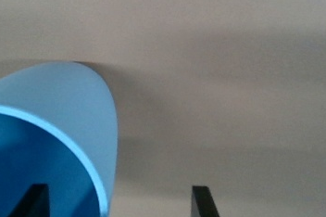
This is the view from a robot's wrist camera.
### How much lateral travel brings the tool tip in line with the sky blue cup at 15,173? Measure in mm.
Left by 57 mm

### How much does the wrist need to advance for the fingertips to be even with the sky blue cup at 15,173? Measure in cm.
2.2 cm

